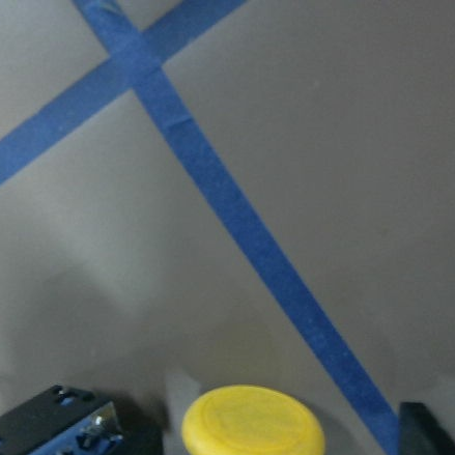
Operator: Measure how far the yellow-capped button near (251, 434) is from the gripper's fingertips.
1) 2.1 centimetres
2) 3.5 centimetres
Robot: 2)
